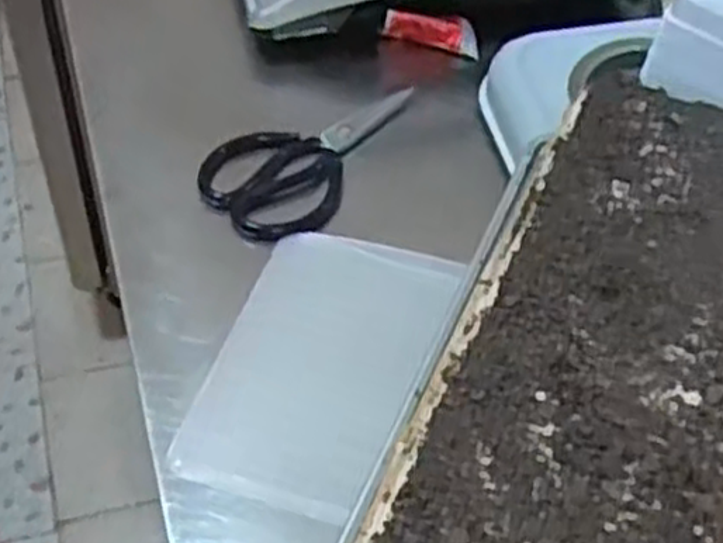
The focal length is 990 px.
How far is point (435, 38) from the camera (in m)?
0.798
